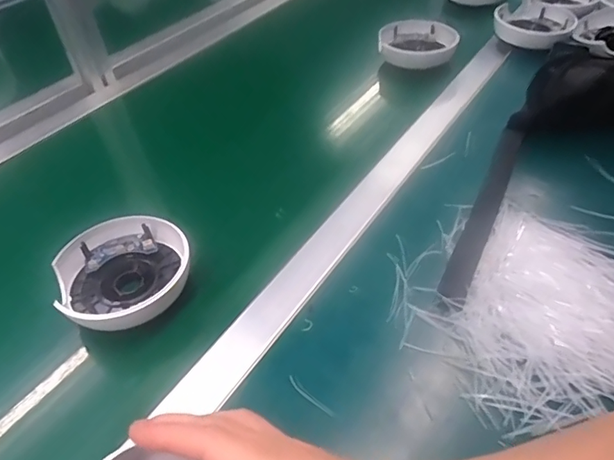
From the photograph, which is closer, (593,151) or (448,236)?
(448,236)

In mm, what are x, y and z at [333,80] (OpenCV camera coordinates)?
(88, -488, 1575)

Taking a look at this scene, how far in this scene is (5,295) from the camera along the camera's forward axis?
1042 millimetres

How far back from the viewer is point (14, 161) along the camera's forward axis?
97.8 cm

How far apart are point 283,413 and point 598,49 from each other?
666 millimetres

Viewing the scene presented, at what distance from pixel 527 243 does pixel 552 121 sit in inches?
7.88

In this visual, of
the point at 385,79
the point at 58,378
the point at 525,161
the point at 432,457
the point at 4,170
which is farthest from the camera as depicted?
the point at 4,170

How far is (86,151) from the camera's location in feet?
3.302

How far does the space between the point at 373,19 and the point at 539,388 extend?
49.73 inches

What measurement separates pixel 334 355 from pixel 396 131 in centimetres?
55.2

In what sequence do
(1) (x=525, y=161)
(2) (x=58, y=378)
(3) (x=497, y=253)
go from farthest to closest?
(1) (x=525, y=161), (3) (x=497, y=253), (2) (x=58, y=378)

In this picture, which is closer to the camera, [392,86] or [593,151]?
[593,151]

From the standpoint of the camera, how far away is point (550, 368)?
1.210 ft

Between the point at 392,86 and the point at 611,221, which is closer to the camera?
the point at 611,221

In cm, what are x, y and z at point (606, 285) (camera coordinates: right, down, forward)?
(26.1, 4.8, 42.2)

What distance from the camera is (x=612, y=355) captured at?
0.371 meters

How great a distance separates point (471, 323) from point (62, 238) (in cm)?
95.1

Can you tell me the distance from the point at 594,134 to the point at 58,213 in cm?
100.2

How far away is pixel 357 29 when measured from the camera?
1.418 meters

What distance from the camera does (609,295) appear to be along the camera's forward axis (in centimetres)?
41.3

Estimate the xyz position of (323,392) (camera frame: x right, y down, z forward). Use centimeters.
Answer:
(1.2, 12.4, 36.8)

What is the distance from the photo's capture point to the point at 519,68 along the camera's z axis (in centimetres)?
67.2

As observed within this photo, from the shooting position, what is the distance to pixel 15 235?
1.031 metres
